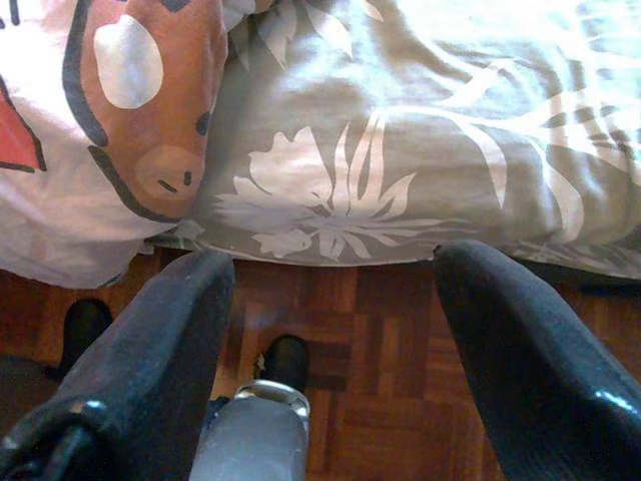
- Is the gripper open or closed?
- Open
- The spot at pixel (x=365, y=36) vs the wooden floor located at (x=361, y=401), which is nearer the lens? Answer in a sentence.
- Of the wooden floor located at (x=361, y=401) and the spot at pixel (x=365, y=36), the one nearer the lens is the spot at pixel (x=365, y=36).
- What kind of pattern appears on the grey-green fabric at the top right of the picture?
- A pale floral and leaf pattern
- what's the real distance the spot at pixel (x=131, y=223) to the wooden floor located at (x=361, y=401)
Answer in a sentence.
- The vector from the spot at pixel (x=131, y=223) to the wooden floor located at (x=361, y=401) has a length of 51.9 cm.
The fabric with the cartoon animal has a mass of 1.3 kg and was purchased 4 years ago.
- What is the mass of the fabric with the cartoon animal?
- The fabric with the cartoon animal has a mass of 1.3 kg.
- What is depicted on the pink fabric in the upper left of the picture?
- A brown cartoon animal
